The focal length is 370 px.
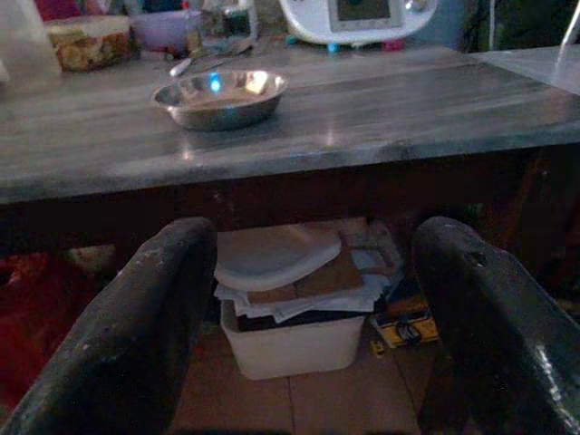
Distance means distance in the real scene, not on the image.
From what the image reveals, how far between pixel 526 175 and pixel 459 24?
719 millimetres

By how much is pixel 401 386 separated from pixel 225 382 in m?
0.44

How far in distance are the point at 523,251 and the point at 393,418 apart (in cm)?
59.1

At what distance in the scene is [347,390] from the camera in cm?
91.0

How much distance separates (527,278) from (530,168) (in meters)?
0.35

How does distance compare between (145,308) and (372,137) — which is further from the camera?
(372,137)

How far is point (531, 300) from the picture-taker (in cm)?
6.4

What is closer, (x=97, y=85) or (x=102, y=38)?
(x=97, y=85)

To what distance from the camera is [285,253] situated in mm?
835

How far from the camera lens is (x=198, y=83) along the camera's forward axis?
421mm

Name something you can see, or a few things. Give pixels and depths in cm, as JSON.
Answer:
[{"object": "grey table", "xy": [362, 109], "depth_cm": 38.6}]

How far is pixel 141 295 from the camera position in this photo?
0.06m

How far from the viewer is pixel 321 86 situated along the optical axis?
0.47 meters

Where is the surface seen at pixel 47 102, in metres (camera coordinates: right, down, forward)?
(-0.323, -0.151, 0.483)

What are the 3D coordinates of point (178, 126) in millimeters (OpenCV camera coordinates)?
(-116, -93, 377)

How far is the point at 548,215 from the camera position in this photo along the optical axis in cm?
40.7

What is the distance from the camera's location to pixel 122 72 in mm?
605

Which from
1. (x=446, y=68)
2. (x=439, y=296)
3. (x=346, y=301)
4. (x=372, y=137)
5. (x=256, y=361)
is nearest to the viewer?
(x=439, y=296)
